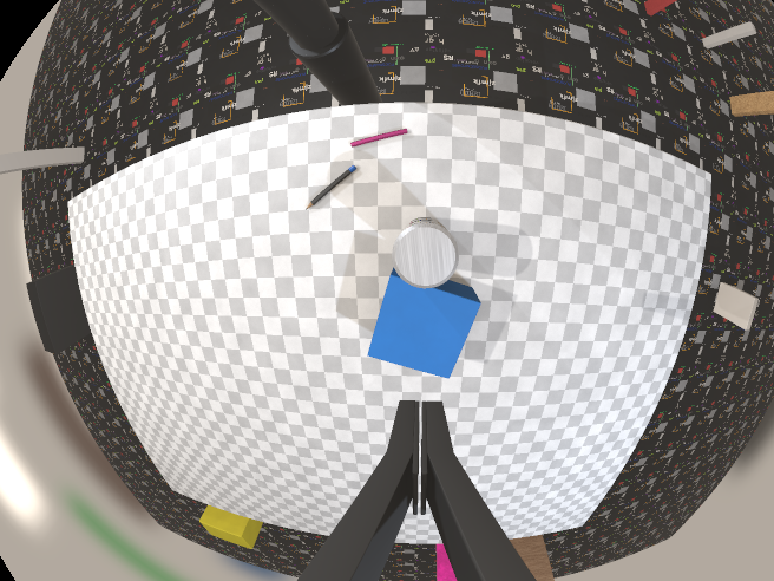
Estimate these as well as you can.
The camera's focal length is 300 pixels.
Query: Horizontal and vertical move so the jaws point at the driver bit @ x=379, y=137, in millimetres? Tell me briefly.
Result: 56 millimetres left and 185 millimetres up, roughly.
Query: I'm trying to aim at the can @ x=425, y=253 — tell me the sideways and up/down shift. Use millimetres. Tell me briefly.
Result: Just 3 millimetres right and 40 millimetres up.
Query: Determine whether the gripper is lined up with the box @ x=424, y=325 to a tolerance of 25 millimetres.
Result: no
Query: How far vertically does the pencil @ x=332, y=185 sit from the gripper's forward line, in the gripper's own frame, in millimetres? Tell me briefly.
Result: Around 122 millimetres up, I think.
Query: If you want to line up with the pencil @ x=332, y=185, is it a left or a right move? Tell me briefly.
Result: From what I can see, left.
